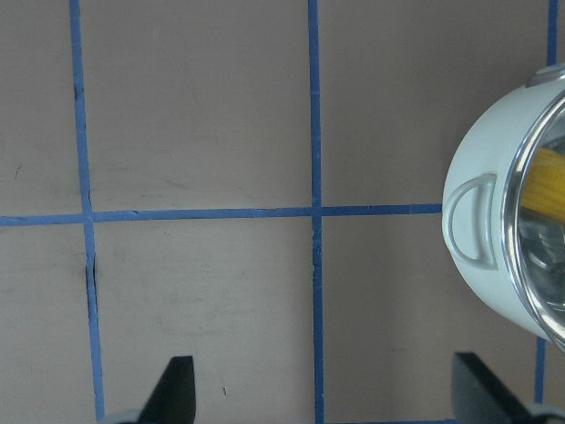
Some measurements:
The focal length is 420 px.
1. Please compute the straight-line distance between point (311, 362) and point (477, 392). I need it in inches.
~13.6 inches
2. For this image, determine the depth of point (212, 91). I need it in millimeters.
It's about 428 millimeters away.
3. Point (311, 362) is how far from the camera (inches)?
The depth is 17.8 inches.
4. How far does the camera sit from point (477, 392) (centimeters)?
Close to 12.5 centimeters.
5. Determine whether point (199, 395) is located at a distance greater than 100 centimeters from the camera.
no
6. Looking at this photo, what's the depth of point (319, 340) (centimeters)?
Depth: 45.0 centimeters.
